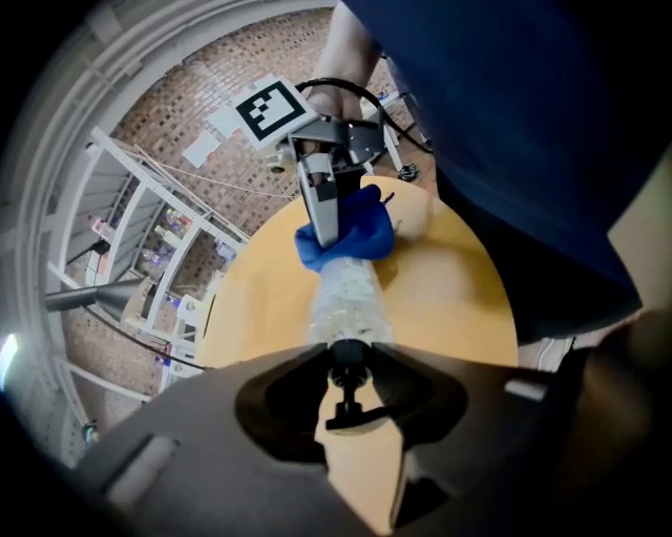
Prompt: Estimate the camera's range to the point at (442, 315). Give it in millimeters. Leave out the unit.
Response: 151

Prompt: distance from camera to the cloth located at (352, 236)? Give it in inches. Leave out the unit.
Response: 7.3

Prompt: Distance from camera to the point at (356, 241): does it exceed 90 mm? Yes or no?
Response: yes

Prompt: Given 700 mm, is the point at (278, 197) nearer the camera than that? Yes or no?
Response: no

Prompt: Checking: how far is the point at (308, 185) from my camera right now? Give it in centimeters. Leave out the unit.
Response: 14.0

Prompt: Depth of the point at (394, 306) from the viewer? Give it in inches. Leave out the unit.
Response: 7.3

